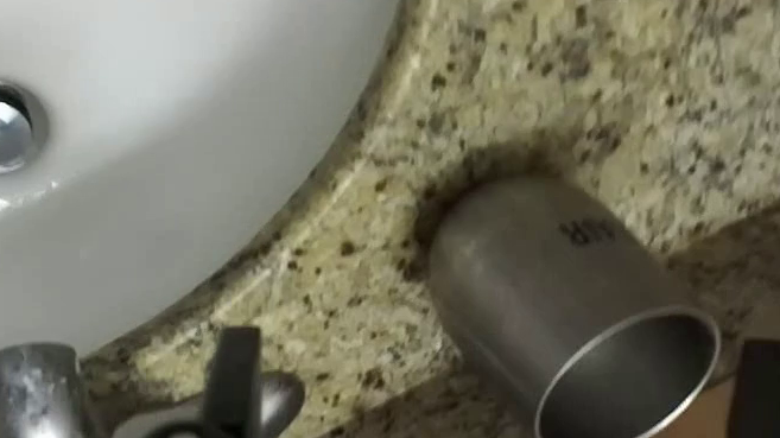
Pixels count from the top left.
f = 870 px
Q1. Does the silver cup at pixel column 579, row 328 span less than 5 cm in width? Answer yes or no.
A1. No.

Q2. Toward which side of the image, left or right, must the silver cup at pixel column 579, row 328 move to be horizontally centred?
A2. left

